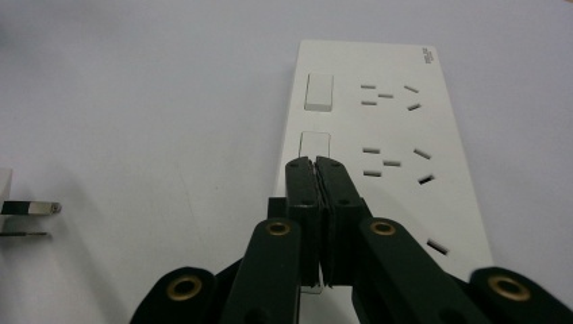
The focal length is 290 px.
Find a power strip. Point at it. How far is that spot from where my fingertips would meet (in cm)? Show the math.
Where the fingertips would meet: pixel (309, 178), depth ≈ 11.2 cm
Power strip: pixel (392, 147), depth ≈ 13.7 cm
Forward = object depth − fingertip depth = 13.7 − 11.2 = 2.5 cm
Right of the fingertips ≈ 4.1 cm
Down from the fingertips ≈ -1.3 cm
Distance = √(forward² + right² + down²) = √(2.5² + 4.1² + (-1.3)²) = 5.0 cm
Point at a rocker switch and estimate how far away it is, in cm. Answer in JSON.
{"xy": [314, 145], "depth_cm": 14.0}
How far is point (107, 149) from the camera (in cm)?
17.3
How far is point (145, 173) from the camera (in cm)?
16.2
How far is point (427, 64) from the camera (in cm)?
17.0
